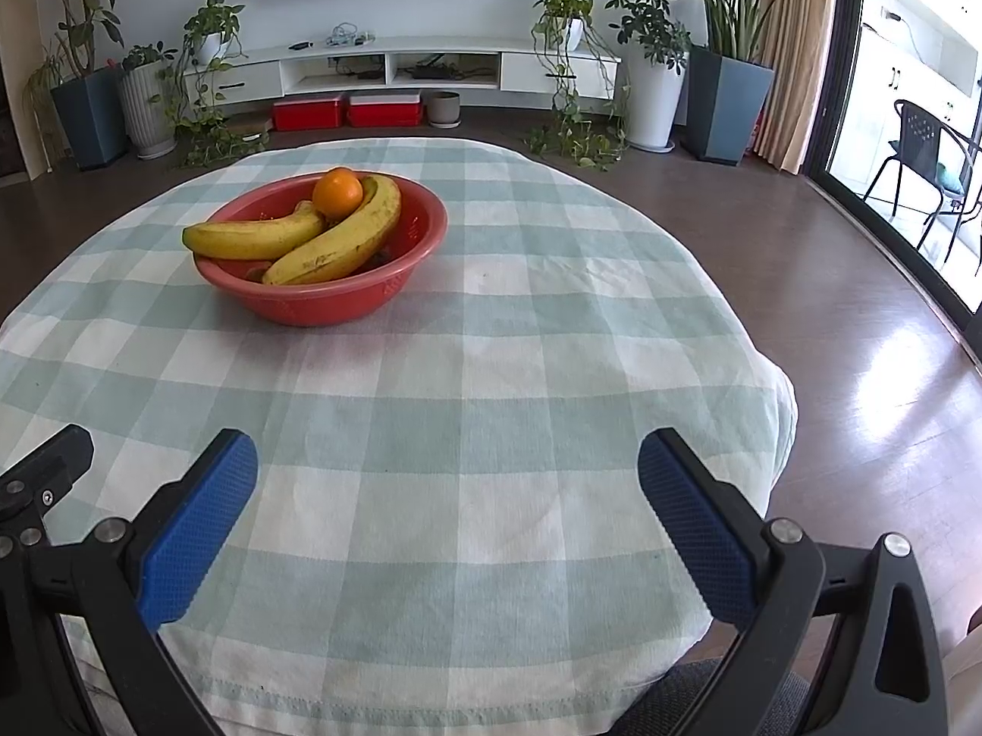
A gripper closing on the orange near x=337, y=192 needs an opening of about 0.040 m.
The depth of the orange near x=337, y=192 is 0.346 m.
From where the picture was taken, the red bowl near x=337, y=302 is about 0.294 m away.
